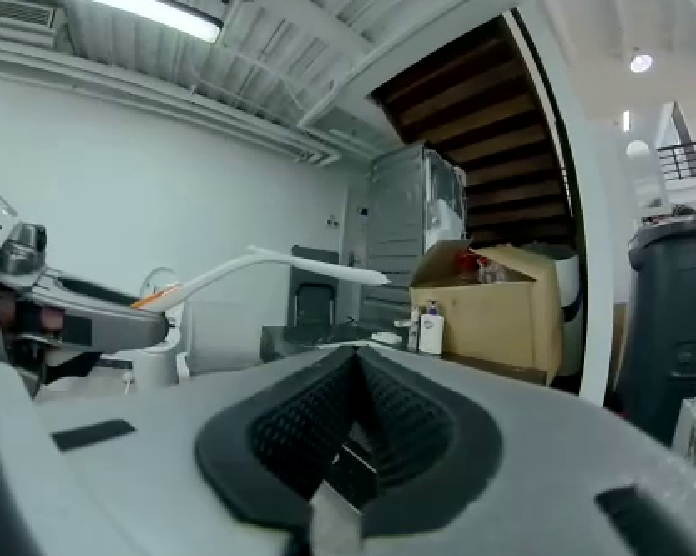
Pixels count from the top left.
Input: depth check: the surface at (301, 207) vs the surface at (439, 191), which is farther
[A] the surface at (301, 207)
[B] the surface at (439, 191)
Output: A
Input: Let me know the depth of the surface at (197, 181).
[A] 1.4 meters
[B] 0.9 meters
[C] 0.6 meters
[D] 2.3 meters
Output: D
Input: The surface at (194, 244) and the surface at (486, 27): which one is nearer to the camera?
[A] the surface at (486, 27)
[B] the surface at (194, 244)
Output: A
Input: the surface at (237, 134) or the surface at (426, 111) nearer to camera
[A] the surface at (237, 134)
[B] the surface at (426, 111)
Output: B
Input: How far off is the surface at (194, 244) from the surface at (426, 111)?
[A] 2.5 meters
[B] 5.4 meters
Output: A
